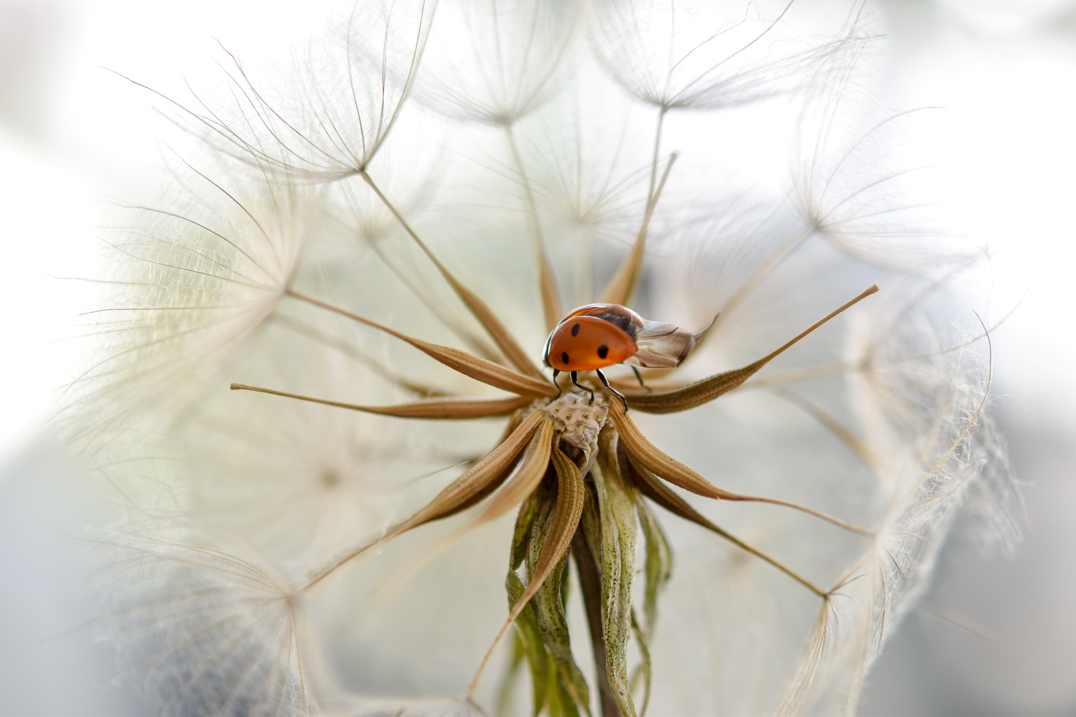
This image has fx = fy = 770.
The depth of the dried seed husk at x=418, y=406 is 3.6cm.
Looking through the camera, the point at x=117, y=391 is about 3.7cm away.
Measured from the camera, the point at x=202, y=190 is 3.7cm away.
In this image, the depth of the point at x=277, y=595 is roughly 3.7cm.
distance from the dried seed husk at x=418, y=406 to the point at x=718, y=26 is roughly 2.5cm
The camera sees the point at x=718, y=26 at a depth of 4.0cm.
